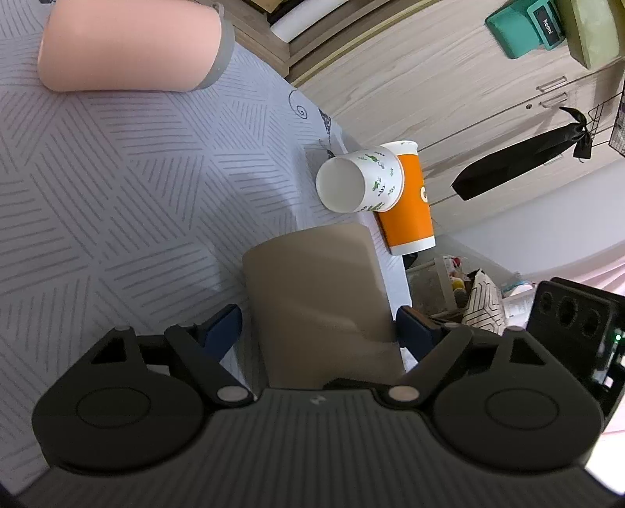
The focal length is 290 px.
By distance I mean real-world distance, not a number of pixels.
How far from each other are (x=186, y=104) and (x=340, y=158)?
0.142 metres

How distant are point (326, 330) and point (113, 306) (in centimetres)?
9.9

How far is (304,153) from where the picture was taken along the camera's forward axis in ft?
0.941

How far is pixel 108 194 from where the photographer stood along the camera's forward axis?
0.120m

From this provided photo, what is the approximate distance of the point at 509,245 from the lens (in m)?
1.194

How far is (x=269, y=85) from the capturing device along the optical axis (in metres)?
0.274

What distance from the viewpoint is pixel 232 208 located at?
0.188 metres

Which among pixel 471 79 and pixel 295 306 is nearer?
pixel 295 306

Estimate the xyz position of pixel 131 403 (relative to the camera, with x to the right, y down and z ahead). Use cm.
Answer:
(-4.2, 3.7, 4.9)

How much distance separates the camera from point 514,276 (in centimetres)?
102.4

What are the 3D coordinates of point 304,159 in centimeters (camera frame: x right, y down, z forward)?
(-1.2, -8.2, 28.3)

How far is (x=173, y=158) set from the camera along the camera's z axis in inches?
6.30

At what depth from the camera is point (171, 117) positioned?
0.543 feet

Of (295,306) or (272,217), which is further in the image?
(272,217)

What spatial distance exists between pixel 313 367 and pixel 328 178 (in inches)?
7.50

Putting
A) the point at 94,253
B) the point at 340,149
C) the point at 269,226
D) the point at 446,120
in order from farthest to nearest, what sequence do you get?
the point at 446,120
the point at 340,149
the point at 269,226
the point at 94,253

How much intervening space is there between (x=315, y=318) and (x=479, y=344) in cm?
7.2

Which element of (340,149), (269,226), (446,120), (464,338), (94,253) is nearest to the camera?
(464,338)

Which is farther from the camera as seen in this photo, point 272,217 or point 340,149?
point 340,149

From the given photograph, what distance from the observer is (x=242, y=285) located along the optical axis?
0.573 ft

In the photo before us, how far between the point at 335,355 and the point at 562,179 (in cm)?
145.0

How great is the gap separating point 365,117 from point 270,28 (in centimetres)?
31.3

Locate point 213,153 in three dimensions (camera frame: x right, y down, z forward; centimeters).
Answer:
(-7.2, -6.2, 18.8)
